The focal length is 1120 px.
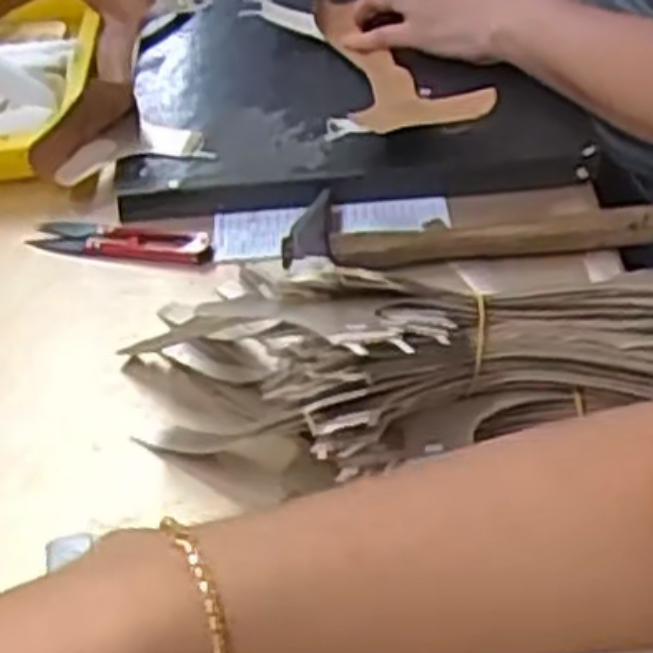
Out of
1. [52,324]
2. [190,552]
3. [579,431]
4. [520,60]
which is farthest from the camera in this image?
[520,60]

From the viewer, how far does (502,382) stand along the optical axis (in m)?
0.51

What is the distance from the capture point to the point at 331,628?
0.34 m

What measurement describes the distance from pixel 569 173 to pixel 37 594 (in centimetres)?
46.6

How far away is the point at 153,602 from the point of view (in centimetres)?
31.9

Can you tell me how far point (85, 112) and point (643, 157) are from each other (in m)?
0.37

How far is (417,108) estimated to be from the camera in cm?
66.7

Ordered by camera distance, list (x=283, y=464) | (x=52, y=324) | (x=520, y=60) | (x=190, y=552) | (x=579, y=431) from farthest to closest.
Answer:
(x=520, y=60) > (x=52, y=324) > (x=283, y=464) > (x=579, y=431) > (x=190, y=552)

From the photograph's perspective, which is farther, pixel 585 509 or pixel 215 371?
pixel 215 371

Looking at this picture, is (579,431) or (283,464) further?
(283,464)

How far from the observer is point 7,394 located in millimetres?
588

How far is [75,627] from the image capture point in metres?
0.32

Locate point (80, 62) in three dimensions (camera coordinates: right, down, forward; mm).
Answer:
(-177, -189, 785)

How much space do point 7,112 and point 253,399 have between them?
11.59 inches

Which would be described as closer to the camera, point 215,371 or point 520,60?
point 215,371

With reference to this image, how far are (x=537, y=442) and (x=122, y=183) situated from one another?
0.40 metres

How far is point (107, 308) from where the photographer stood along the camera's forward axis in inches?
25.05

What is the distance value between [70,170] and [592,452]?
17.26 inches

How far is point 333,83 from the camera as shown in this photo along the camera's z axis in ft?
2.49

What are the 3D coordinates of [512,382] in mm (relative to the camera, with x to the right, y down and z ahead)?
(83, 25, 507)

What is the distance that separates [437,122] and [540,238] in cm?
9.5

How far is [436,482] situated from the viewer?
357 millimetres

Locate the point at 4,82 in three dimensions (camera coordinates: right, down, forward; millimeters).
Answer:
(-213, -161, 720)
